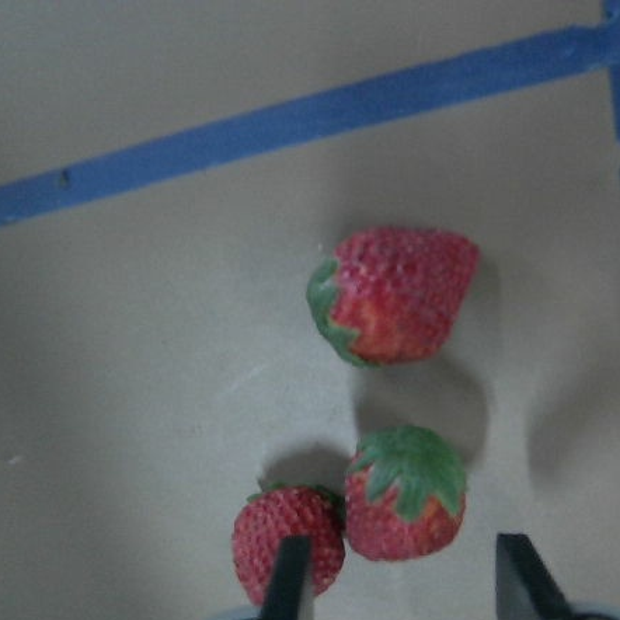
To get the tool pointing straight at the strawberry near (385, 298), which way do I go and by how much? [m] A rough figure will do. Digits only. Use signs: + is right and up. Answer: (-0.01, 0.07)
